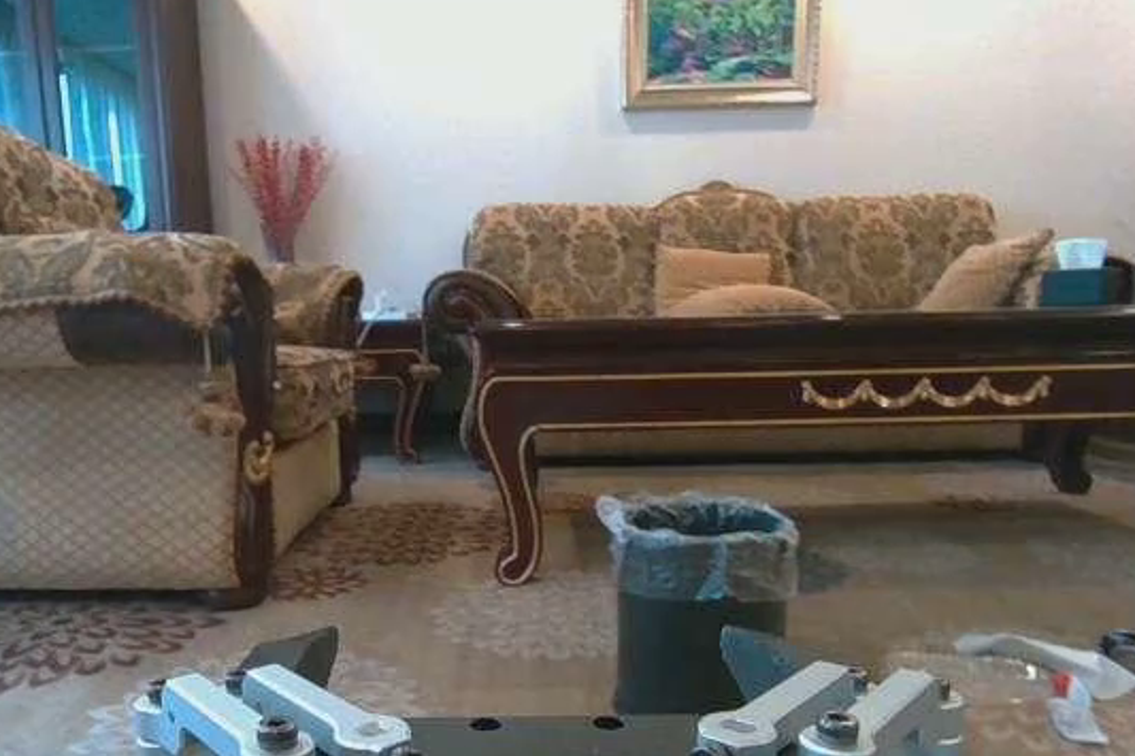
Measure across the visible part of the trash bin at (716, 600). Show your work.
Physical size ≈ 21.1 cm
Endpoints: (619, 606), (791, 597)
Size in the image = √((791 − 619)² + (606 − 597)²) = 172 px
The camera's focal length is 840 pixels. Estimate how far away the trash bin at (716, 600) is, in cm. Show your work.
Distance = focal length × physical size / size in the image = 840 × 21.1 / 172 = 103.0 cm
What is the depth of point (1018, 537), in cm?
187.9
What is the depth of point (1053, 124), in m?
3.452
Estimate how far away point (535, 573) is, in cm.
173.2
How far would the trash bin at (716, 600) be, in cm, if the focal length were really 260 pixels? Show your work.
Distance = focal length × physical size / size in the image = 260 × 21.1 / 172 = 31.9 cm
